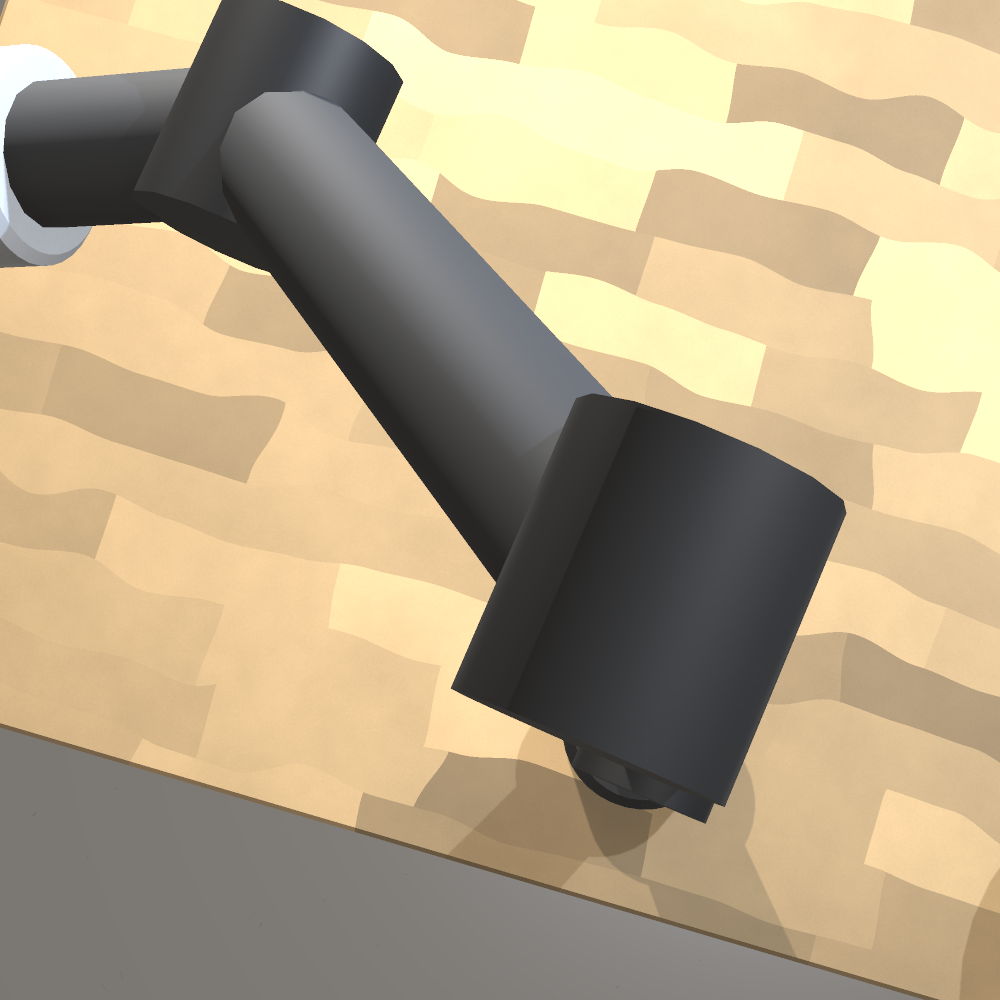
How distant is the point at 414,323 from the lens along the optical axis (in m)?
0.443

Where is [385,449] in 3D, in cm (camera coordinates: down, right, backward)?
(-2.3, -5.2, -96.8)

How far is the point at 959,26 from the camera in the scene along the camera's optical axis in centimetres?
99.1

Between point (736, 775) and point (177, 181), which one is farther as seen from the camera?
point (177, 181)

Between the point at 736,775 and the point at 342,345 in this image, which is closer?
the point at 736,775

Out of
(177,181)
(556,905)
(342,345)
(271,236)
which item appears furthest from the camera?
(556,905)

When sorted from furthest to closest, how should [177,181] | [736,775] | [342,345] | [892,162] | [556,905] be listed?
1. [556,905]
2. [892,162]
3. [177,181]
4. [342,345]
5. [736,775]

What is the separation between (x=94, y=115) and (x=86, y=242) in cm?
42.1

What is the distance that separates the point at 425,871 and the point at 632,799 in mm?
926

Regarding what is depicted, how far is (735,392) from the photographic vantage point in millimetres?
971

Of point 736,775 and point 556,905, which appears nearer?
point 736,775

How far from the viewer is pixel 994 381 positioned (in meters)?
0.971

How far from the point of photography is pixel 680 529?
36.2 cm

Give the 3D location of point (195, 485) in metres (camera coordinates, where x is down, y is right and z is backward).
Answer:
(-0.007, -0.137, -0.967)

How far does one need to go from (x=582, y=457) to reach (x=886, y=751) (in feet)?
2.001

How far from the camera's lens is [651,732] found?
35.9 centimetres

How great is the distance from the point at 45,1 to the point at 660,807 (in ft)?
1.517

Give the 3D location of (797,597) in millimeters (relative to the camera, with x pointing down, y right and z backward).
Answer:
(17, 52, -374)

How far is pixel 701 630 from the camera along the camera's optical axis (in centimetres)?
36.1

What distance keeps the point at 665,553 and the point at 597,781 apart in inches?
22.26

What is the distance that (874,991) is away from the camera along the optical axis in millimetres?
1801

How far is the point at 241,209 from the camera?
52.7cm

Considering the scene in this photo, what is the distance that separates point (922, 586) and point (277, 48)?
506 mm
